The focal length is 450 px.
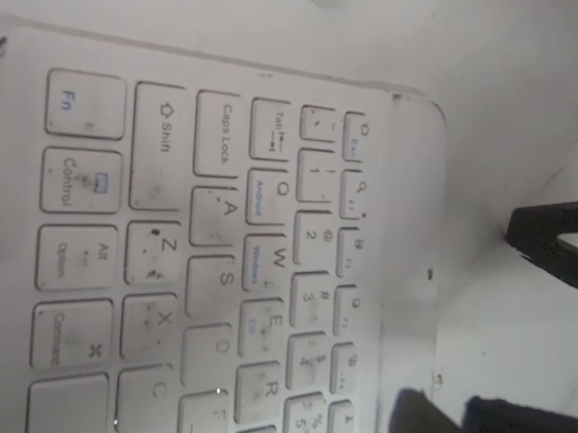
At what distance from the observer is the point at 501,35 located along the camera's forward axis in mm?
190

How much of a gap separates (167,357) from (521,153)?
16.1 centimetres

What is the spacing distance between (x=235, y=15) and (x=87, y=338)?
85 millimetres

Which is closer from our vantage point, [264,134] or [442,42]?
[264,134]

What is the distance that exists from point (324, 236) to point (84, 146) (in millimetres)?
75

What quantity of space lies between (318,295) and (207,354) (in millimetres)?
38

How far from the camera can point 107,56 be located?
9.4cm

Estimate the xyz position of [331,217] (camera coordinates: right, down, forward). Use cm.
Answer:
(1.1, 0.0, 14.1)

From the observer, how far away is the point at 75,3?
3.57 inches

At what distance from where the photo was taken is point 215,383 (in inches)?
4.77

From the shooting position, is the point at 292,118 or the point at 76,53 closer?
the point at 76,53

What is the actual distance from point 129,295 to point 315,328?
0.06 metres

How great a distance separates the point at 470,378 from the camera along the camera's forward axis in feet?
0.65

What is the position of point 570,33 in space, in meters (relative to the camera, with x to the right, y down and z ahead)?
(0.114, -0.075, 0.220)

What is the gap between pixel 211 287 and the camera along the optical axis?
4.62 inches

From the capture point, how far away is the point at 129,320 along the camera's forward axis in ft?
0.34

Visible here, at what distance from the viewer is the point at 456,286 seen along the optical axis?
188 mm

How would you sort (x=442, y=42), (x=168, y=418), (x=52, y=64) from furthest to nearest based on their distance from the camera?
(x=442, y=42)
(x=168, y=418)
(x=52, y=64)

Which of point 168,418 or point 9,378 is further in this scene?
point 168,418

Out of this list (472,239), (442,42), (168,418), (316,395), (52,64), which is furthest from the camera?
(472,239)

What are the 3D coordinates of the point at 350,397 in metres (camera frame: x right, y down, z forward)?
(0.016, 0.051, 0.154)

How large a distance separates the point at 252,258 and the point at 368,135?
0.05 m

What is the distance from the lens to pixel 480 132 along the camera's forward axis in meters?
0.19
